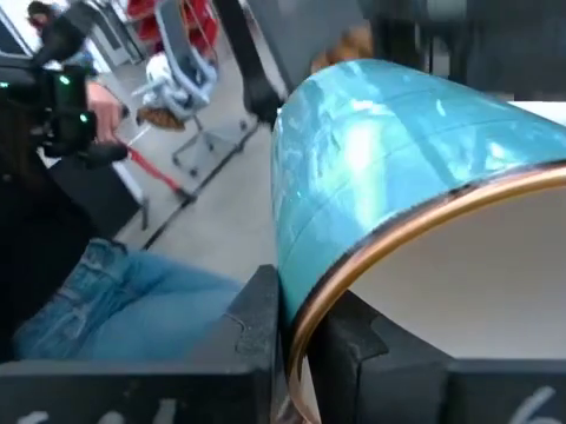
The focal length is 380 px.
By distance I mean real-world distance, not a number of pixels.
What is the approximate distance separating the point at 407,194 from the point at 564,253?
71 millimetres

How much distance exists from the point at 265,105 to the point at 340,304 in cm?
63.6

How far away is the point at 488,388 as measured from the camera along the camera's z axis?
3.7 cm

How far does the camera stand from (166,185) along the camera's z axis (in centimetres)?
287.5

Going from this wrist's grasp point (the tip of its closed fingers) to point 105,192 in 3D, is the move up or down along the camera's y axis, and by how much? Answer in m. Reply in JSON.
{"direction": "up", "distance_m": 0.150}

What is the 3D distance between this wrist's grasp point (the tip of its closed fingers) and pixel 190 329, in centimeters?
60.2

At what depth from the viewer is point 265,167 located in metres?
2.497

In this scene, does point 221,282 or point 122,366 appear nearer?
point 122,366

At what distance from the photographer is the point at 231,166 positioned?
271.1 centimetres

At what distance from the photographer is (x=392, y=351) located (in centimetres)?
6.2

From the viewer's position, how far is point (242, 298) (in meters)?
0.082

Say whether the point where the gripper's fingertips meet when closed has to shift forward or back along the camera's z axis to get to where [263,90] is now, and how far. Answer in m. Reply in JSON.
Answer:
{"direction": "forward", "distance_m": 0.564}

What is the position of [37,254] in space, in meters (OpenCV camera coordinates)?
(-0.446, 0.078, 0.660)

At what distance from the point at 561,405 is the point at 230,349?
1.66 inches

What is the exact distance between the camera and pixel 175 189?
2799 millimetres

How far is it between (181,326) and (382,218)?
0.650 meters

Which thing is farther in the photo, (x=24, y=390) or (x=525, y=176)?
(x=525, y=176)

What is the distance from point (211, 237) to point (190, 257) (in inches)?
6.48

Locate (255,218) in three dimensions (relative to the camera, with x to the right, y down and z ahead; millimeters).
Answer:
(-158, 36, 2126)

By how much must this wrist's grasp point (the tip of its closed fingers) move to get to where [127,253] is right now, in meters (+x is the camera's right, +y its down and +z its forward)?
(-0.347, 0.074, 0.718)

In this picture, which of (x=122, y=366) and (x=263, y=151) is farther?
(x=263, y=151)

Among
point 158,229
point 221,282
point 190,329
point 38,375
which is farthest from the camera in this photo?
point 158,229

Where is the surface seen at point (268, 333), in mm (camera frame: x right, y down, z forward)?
(-3, 21, 67)

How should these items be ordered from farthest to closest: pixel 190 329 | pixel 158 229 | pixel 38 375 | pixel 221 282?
pixel 158 229
pixel 221 282
pixel 190 329
pixel 38 375

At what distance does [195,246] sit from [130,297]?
1.407 m

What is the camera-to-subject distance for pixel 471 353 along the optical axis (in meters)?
0.132

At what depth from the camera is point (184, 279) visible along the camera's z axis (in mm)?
819
